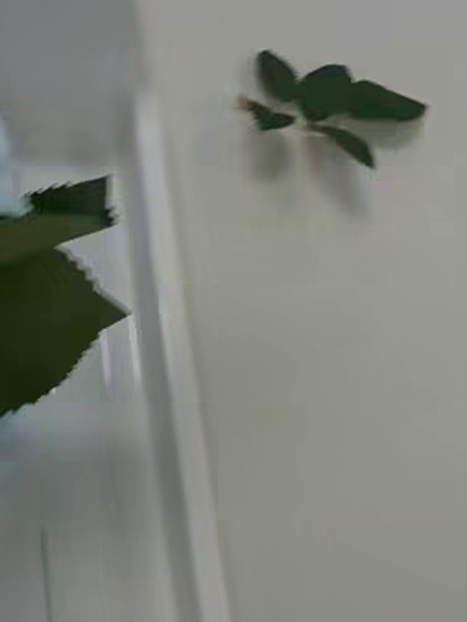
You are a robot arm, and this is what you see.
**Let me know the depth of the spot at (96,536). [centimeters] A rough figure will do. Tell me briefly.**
The distance from the camera to the spot at (96,536) is 31 cm.

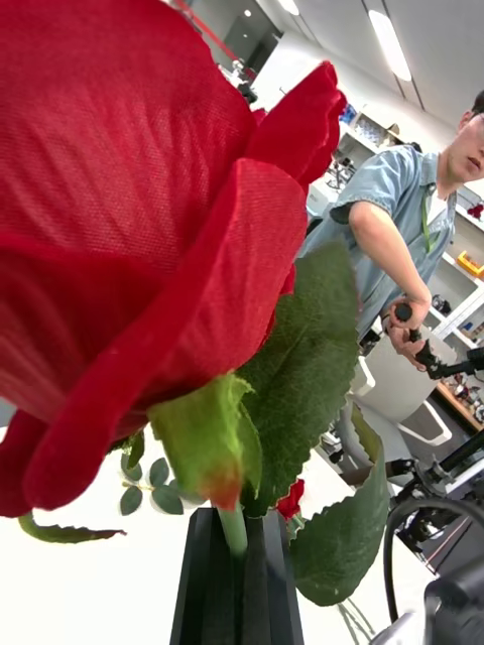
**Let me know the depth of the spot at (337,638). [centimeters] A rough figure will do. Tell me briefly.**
The distance from the camera to the spot at (337,638) is 58 cm.

